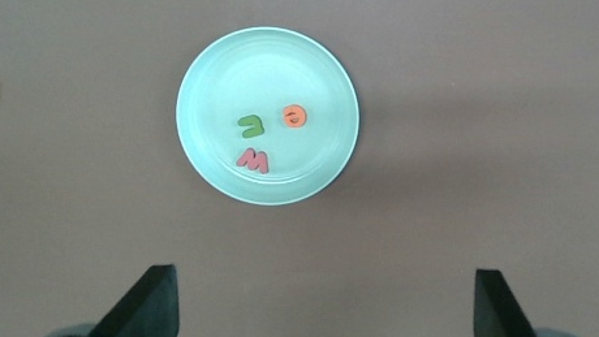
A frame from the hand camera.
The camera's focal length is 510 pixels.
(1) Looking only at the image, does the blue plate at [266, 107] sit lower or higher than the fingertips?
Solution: Higher.
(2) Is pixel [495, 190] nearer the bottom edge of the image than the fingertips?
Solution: No.
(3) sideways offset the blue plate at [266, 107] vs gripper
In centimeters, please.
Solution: 9.5 centimetres to the left.
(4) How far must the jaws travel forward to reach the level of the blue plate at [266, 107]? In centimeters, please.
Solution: Approximately 40.6 centimetres.
